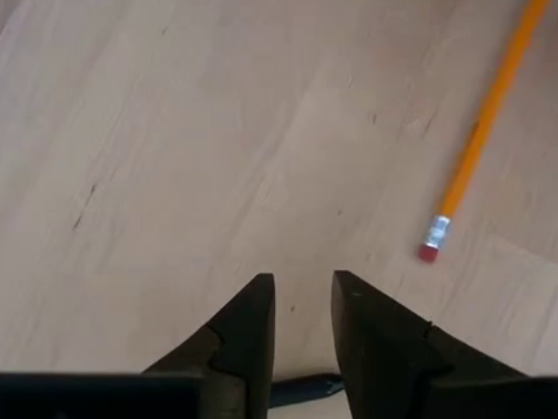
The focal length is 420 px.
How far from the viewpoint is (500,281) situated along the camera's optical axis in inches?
7.51

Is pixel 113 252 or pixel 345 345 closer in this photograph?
pixel 345 345

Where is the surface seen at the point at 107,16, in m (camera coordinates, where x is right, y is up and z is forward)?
(-0.079, 0.089, 0.190)

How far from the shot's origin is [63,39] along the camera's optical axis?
0.185m

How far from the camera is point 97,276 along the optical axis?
0.559ft

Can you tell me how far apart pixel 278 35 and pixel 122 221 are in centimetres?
11.2

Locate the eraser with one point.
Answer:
(432, 252)

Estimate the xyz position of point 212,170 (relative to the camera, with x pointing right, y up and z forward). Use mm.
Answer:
(-30, 17, 184)

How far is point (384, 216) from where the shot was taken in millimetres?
189

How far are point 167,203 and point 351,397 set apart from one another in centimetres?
12.7

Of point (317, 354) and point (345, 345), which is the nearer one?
point (345, 345)

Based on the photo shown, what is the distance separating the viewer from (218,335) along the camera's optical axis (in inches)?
2.75

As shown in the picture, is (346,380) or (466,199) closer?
(346,380)

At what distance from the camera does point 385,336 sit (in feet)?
0.233

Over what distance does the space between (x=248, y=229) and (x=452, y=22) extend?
0.141m

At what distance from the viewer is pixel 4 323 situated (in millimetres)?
163

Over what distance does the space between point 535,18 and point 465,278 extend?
0.133m

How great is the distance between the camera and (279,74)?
0.640 ft
